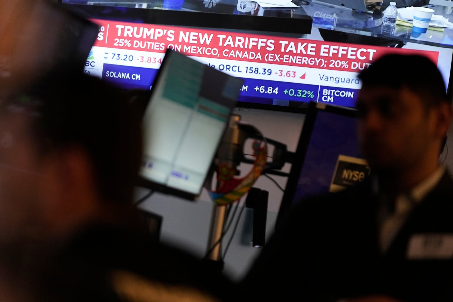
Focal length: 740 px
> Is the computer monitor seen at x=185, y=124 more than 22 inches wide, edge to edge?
no
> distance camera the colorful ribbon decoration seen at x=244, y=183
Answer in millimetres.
2507 millimetres or so.
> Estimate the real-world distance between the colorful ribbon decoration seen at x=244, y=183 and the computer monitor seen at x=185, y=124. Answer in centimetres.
Best guess: 30.0 centimetres.
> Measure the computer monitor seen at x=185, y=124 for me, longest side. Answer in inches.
16.8 inches or so.
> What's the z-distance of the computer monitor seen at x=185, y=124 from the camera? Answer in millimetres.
2382 millimetres.
